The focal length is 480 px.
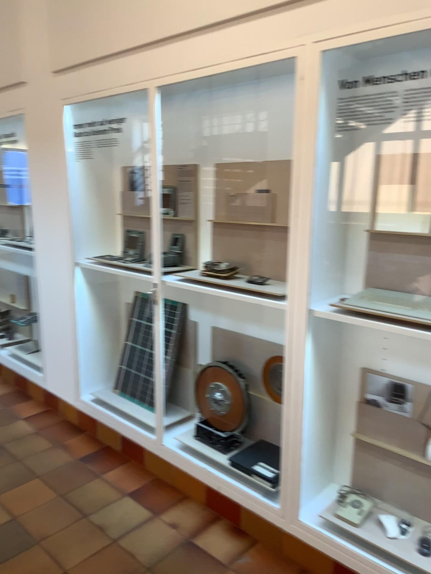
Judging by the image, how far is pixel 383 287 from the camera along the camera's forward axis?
2.06 metres

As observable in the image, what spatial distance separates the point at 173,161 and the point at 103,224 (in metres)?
0.76

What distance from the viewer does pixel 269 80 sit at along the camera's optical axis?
2.34 metres

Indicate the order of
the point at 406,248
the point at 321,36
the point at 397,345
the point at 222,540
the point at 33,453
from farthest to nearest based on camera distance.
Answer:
the point at 33,453 > the point at 222,540 > the point at 397,345 > the point at 406,248 > the point at 321,36

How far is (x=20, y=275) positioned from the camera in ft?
15.0

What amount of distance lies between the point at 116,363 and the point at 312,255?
207 cm

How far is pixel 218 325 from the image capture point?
9.12ft

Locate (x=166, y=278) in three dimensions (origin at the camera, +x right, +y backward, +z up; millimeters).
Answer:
(-261, -2564, 14)

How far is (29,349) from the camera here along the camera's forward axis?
4312 millimetres

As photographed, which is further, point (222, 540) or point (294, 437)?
point (222, 540)

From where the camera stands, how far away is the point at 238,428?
8.85 ft

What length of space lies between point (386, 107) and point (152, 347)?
1655 millimetres

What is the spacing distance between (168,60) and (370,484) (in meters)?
2.22

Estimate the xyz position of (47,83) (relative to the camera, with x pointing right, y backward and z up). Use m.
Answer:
(-1.07, -3.03, 1.26)

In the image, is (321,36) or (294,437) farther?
(294,437)

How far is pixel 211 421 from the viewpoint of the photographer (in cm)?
269

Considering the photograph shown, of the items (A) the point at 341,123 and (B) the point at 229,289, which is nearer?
(A) the point at 341,123

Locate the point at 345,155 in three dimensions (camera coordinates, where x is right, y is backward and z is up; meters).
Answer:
(0.58, -2.11, 0.56)

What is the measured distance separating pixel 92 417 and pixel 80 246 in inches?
45.5

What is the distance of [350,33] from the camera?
1642mm

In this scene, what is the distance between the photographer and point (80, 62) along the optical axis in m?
2.73

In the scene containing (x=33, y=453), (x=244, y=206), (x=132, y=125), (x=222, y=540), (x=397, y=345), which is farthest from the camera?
(x=132, y=125)

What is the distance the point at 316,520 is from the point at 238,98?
2091 millimetres
